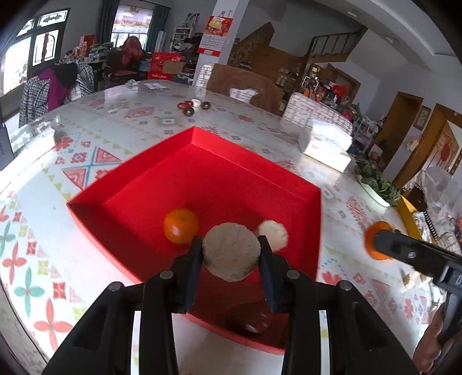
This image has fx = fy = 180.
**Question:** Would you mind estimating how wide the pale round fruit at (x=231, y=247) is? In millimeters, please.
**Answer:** Around 35 mm, I'd say.

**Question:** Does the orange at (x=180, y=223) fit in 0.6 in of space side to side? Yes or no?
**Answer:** No.

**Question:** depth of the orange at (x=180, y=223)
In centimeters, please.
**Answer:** It's 14.8 cm away.

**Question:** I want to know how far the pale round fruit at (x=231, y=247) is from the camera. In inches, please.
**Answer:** The camera is 4.0 in from the pale round fruit at (x=231, y=247).

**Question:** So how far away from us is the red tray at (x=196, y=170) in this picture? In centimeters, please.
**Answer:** 24.8 cm.

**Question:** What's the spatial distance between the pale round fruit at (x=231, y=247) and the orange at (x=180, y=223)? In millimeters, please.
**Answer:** Roughly 64 mm.

